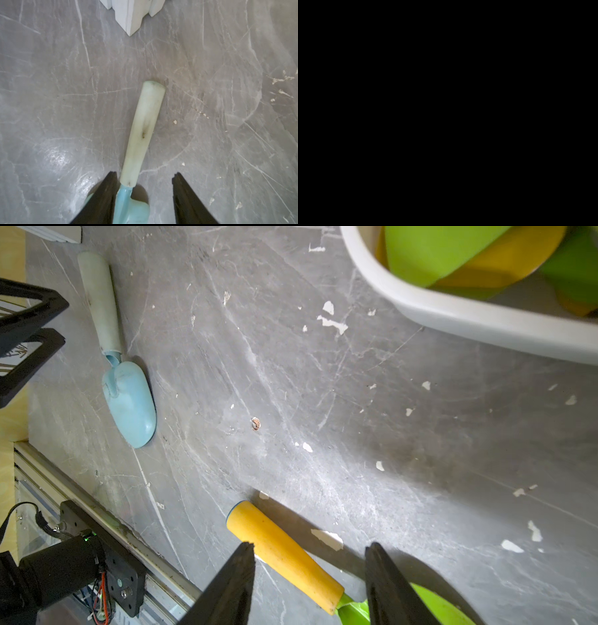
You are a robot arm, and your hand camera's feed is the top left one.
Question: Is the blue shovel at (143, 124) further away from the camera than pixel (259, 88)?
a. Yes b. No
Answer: b.

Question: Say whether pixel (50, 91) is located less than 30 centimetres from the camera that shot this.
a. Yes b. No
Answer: a.

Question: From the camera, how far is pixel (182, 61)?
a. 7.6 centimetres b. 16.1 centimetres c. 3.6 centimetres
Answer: b.

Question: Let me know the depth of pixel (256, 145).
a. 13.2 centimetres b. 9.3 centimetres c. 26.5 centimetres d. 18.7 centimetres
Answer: d.

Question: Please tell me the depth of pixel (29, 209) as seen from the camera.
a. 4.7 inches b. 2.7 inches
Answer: a.

